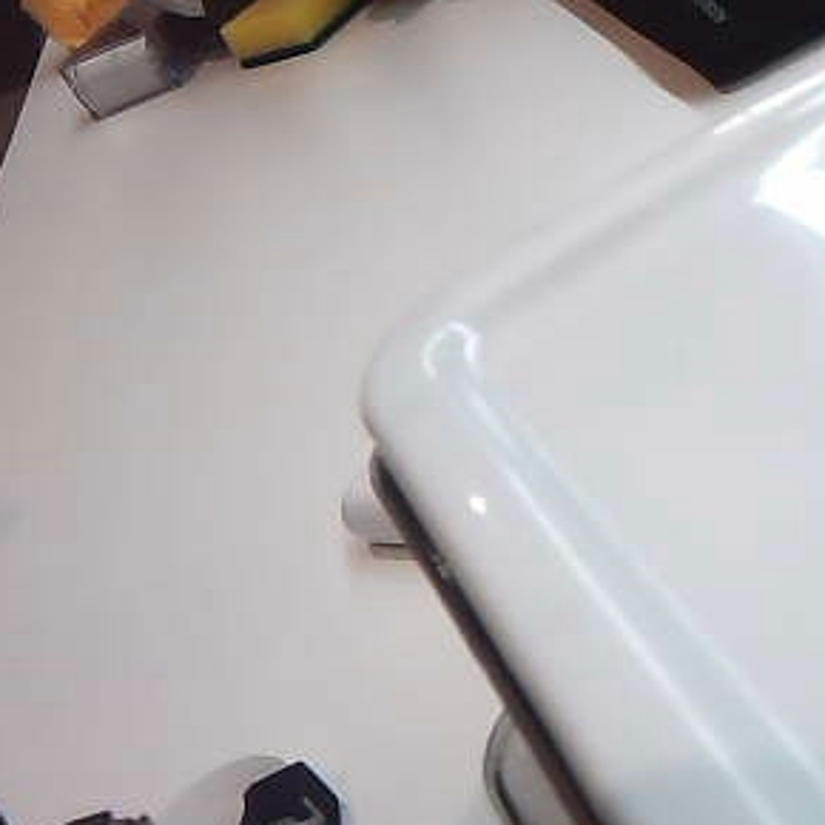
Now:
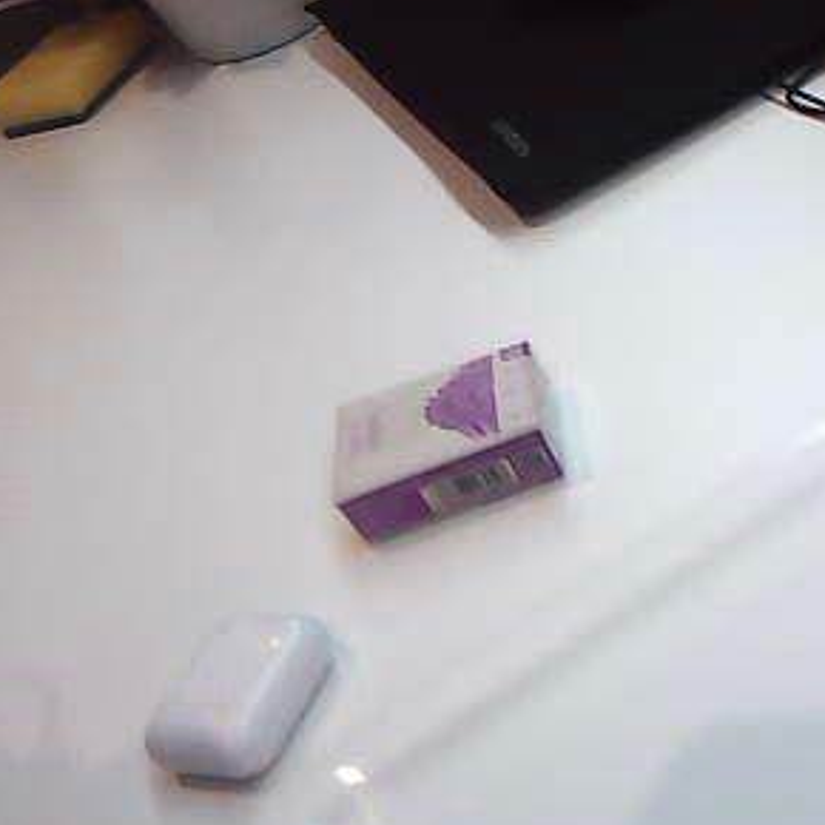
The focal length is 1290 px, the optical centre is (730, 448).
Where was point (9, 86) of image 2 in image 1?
[247, 19]
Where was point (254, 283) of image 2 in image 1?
[460, 160]
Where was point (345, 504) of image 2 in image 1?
hidden
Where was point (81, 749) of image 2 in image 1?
[284, 537]
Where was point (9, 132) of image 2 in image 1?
[246, 62]
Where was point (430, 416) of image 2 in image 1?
hidden
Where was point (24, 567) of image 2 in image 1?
[241, 397]
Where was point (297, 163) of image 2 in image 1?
[505, 64]
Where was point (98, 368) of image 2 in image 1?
[315, 239]
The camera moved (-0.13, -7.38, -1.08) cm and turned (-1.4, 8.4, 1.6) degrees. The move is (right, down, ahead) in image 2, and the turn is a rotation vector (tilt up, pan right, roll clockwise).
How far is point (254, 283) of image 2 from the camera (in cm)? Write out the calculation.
In image 1: (460, 160)
Lens distortion: small
Corrected for the turn = (460, 160) rotated by (1.4, -8.4, -1.6) degrees = (244, 124)
Disparity in y = 124 - 283 = -159 px
Pixels from centre = 124 - 448 = -324 px
Depth = (focal length * move down - pixels from centre * move ahead) / disparity = (1290 * (-7.38) - (-324) * (-1.08)) / (-159) = (-9520.2 - 349.92) / (-159) = -9870.12 / (-159) = 62.1 cm
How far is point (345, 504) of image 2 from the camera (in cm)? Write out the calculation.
In image 1: hidden, so can't triangulate
Estimated depth ≈ 43.8 cm
